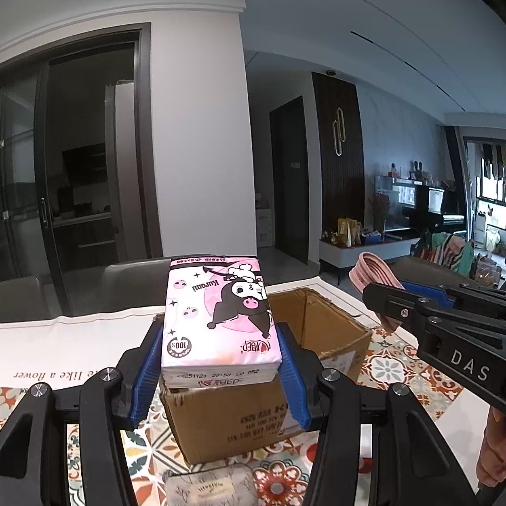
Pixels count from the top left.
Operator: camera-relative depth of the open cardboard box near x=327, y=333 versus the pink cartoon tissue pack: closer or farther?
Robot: farther
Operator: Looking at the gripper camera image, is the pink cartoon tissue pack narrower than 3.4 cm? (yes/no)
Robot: no
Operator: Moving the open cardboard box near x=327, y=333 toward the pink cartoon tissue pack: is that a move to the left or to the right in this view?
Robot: left
